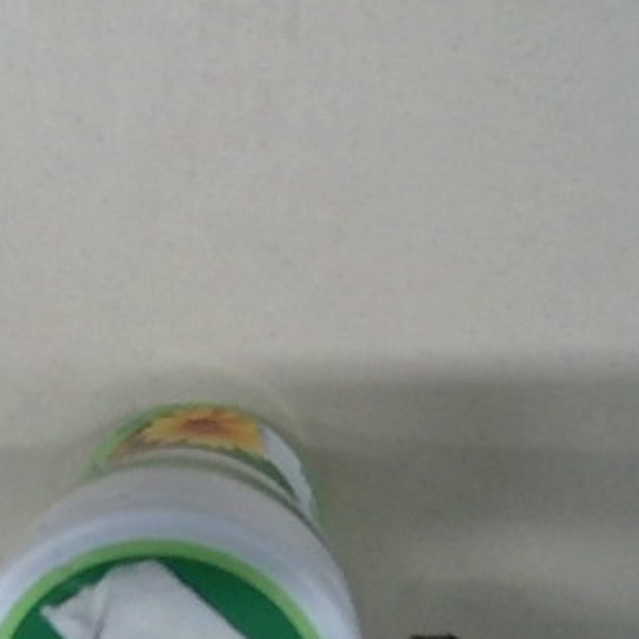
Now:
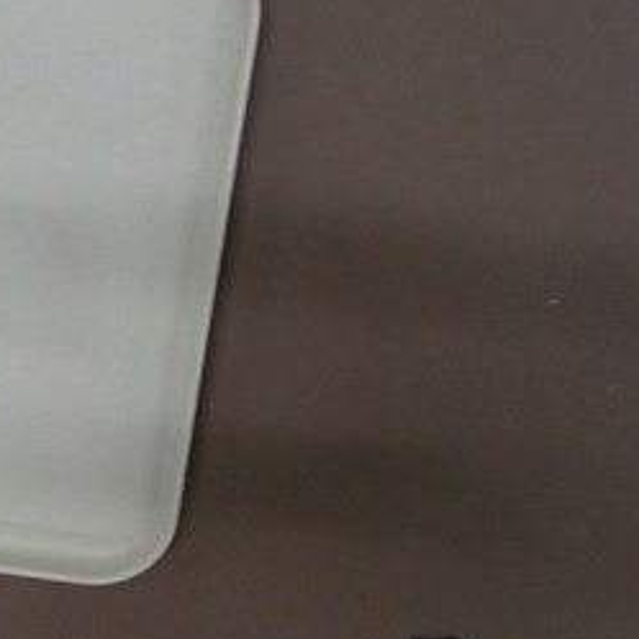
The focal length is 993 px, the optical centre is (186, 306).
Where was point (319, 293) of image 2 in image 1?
out of view
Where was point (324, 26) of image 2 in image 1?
out of view
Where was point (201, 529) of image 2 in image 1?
out of view
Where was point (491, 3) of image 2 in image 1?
out of view
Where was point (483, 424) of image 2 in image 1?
out of view
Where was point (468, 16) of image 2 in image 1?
out of view
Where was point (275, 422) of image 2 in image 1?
out of view
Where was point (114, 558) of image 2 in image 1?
out of view
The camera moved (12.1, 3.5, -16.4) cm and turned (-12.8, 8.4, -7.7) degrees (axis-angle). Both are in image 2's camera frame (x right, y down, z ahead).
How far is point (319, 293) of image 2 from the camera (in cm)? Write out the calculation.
Same point in image 1: out of view, so can't triangulate
Depth ≈ 39.1 cm
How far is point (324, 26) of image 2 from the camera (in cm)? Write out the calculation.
Same point in image 1: out of view, so can't triangulate
Depth ≈ 36.1 cm
